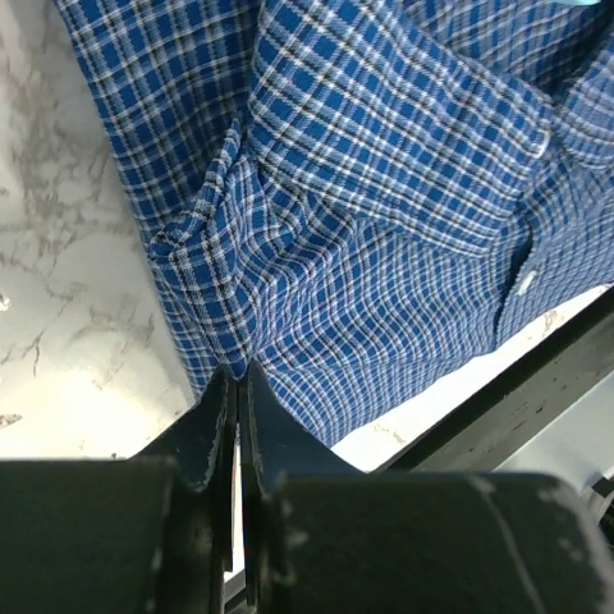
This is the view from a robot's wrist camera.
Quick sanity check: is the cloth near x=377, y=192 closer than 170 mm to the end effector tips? yes
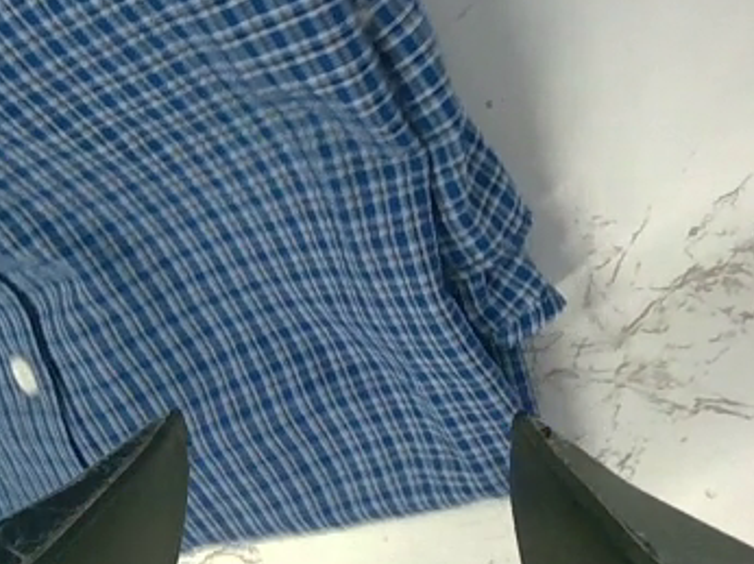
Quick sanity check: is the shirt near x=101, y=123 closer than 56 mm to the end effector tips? no
